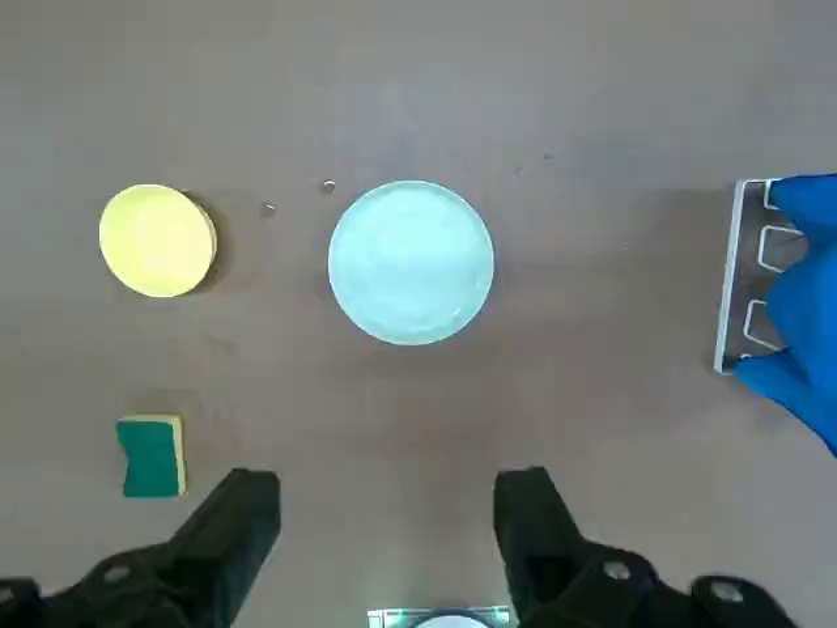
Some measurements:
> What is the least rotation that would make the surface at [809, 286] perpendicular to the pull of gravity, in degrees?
80 degrees
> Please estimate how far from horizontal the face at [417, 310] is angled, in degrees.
1 degree
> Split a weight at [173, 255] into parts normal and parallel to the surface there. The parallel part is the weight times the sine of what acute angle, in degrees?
1 degree
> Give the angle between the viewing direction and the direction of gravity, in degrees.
14 degrees
